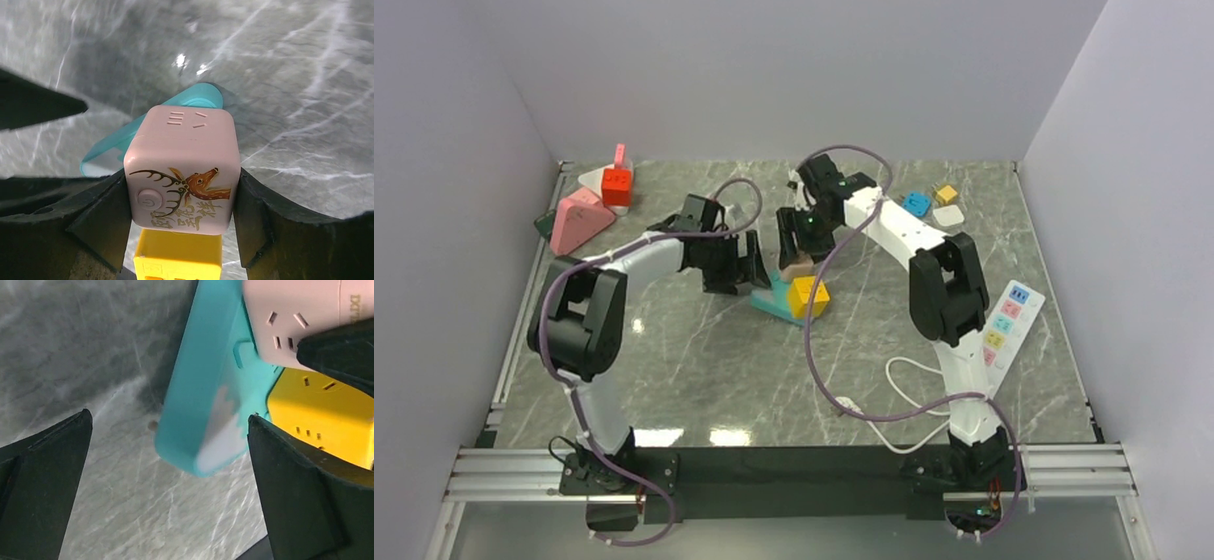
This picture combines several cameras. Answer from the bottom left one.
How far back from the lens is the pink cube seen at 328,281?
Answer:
It's 0.105 m away.
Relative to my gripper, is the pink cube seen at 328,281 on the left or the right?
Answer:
I'd say right.
